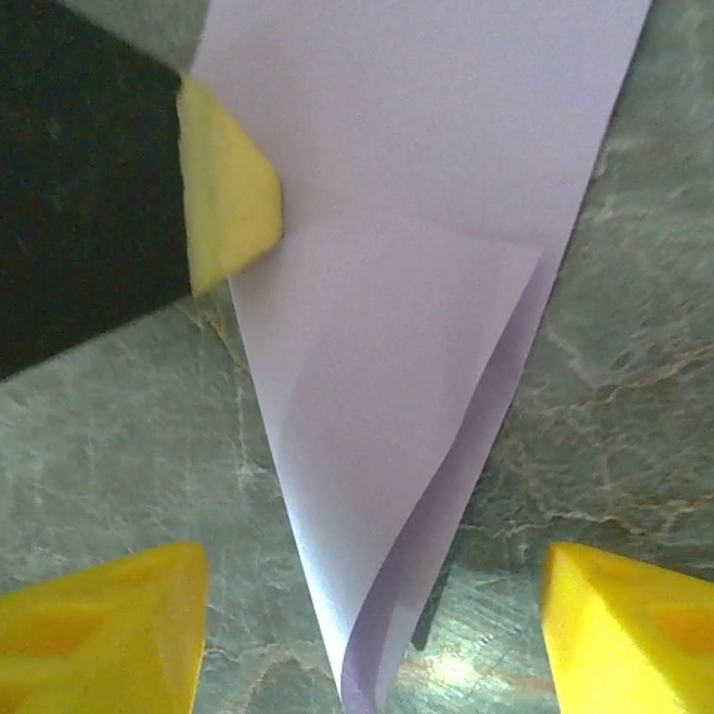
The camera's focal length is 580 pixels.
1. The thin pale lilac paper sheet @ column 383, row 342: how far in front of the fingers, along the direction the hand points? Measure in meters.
0.039 m
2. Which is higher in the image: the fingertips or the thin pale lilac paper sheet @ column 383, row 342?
the thin pale lilac paper sheet @ column 383, row 342
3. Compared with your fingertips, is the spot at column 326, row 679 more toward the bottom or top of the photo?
bottom
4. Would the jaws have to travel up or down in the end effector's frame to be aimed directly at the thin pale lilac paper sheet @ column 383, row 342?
up
